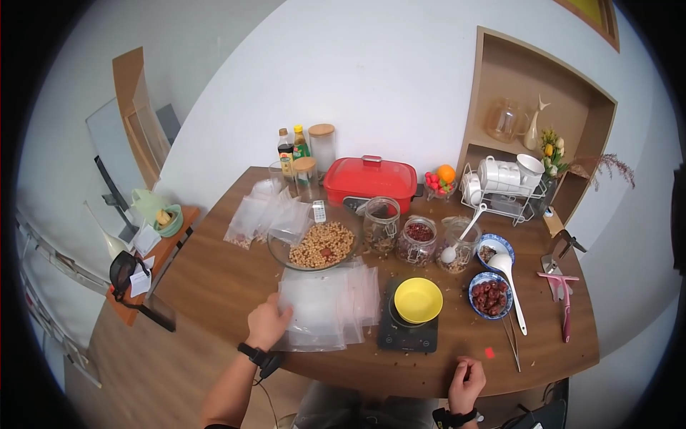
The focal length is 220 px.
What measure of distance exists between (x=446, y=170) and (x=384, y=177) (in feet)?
0.823

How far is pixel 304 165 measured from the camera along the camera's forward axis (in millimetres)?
745

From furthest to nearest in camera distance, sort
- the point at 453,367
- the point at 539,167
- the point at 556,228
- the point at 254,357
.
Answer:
the point at 556,228 → the point at 539,167 → the point at 453,367 → the point at 254,357

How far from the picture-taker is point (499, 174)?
0.603m

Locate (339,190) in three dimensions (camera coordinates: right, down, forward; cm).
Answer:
(-4.5, -9.7, 74.5)

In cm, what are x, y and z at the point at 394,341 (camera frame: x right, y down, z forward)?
(9.7, 28.7, 45.4)

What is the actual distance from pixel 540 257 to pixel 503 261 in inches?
8.87

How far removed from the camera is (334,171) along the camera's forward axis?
2.607 feet

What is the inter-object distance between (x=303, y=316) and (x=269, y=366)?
0.159 metres

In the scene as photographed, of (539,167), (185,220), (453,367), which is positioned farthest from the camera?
(185,220)

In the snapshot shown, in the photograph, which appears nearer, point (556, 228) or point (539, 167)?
point (539, 167)

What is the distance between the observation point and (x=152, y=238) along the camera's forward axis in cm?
103.9

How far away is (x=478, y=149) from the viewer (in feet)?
2.511

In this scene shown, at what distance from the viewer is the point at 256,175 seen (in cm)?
100.4

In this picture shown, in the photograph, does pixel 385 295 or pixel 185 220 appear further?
pixel 185 220

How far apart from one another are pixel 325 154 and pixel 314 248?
40.8 cm

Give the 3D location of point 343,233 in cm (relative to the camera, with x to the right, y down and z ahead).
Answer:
(-2.9, 4.5, 67.6)

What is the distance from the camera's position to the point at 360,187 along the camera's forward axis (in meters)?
0.738

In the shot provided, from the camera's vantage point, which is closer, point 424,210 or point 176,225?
point 424,210

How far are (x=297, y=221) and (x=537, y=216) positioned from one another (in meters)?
0.959

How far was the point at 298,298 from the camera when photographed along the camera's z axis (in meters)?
0.534

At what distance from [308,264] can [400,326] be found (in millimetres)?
294

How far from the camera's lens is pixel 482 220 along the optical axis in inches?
29.07
